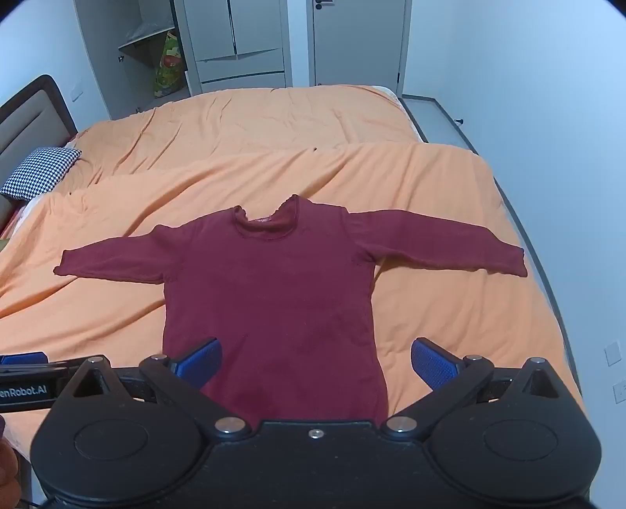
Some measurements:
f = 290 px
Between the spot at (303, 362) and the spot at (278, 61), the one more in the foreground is the spot at (303, 362).
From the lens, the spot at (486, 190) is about 26.6 inches away.
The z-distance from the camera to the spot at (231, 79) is 82.8 inches.
